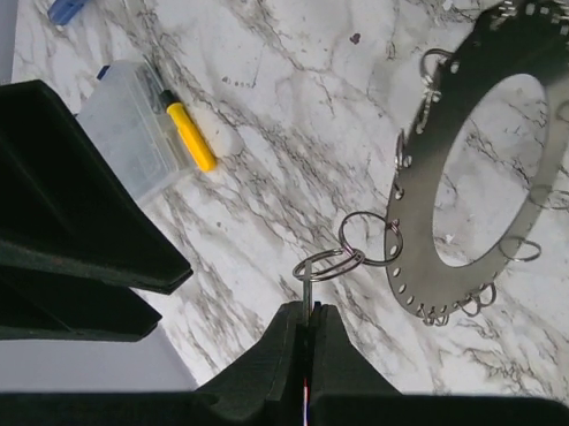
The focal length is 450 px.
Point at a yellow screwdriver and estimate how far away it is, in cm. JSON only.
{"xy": [198, 149], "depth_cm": 49.0}
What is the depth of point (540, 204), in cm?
30.9
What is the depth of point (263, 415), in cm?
6.3
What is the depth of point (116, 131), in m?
0.529
